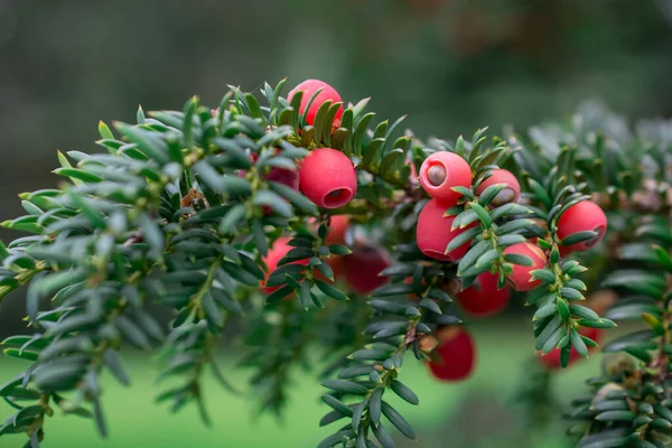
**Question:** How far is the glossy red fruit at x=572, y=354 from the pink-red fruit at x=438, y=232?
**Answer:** 4.8 cm

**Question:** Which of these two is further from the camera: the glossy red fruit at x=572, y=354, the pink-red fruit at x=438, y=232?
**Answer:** The glossy red fruit

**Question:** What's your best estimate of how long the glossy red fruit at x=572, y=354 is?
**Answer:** 1.4 cm

